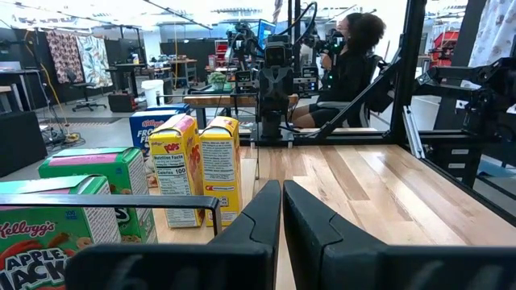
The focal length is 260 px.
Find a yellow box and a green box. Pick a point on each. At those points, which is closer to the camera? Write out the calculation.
Yellow box: pixel (219, 136), depth ≈ 30.5 cm
Green box: pixel (111, 162), depth ≈ 22.9 cm
Comparison: 22.9 < 30.5
Closer to the camera: green box
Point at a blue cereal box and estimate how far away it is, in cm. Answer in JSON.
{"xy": [146, 120], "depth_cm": 40.5}
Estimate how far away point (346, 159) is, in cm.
67.3
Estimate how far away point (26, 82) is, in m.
3.275
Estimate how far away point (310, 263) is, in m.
0.069
